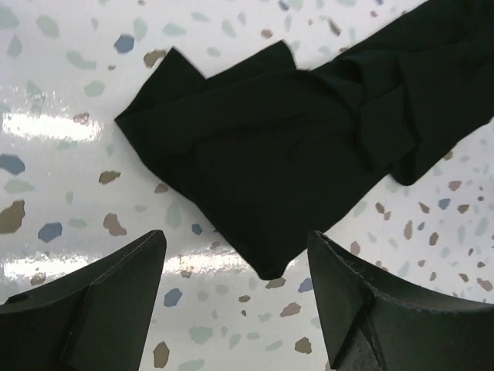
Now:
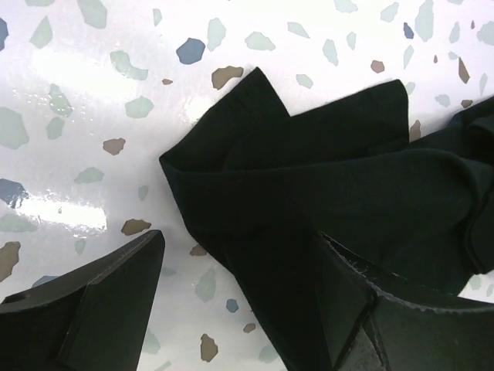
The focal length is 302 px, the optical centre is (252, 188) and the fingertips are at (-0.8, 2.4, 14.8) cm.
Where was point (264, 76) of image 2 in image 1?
[180, 52]
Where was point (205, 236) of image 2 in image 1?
[158, 163]
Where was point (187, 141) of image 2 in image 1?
[133, 105]
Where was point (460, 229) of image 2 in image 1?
[354, 140]
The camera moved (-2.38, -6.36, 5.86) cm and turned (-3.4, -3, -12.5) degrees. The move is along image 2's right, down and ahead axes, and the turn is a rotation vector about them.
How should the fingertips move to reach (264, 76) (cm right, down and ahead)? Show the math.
Same point in image 1: (180, 52)
Lens distortion: small
Without the rotation = (180, 52) rotated by (3.4, 3, 12.5) degrees = (228, 20)
Parallax in y = 20 - 76 = -56 px
Pixels from centre = 20 - 188 = -168 px
Depth = (focal length × move down - pixels from centre × move ahead) / parallax = (302 × (-6.36) - (-168) × 5.86) / (-56) = (-1920.72 - (-984.48)) / (-56) = -936.24 / (-56) = 16.7 cm
Right of the camera = (x - centre x) × depth / focal length = (264 - 252) × 16.7 / 302 = 0.7 cm
Down from the camera = (y - centre y) × depth / focal length = (76 - 188) × 16.7 / 302 = -6.2 cm
From the fingertips = (right, down, depth) - fingertips = (0.7, -6.2, 16.7) - (-0.8, 2.4, 14.8) = (1.5, -8.6, 1.9) cm
Between the fingers? no
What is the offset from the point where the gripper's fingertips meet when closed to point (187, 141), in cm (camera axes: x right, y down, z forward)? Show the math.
Same point in image 1: (133, 105)
Lens distortion: small
Without the rotation = (133, 105) rotated by (3.4, 3, 12.5) degrees = (171, 65)
Parallax in y = 65 - 141 = -76 px
Pixels from centre = 65 - 188 = -123 px
Depth = (focal length × move down - pixels from centre × move ahead) / parallax = (302 × (-6.36) - (-123) × 5.86) / (-76) = (-1920.72 - (-720.78)) / (-76) = -1199.94 / (-76) = 15.8 cm
Right of the camera = (x - centre x) × depth / focal length = (187 - 252) × 15.8 / 302 = -3.4 cm
Down from the camera = (y - centre y) × depth / focal length = (141 - 188) × 15.8 / 302 = -2.5 cm
From the fingertips = (right, down, depth) - fingertips = (-3.4, -2.5, 15.8) - (-0.8, 2.4, 14.8) = (-2.6, -4.9, 1.0) cm
Between the fingers? no
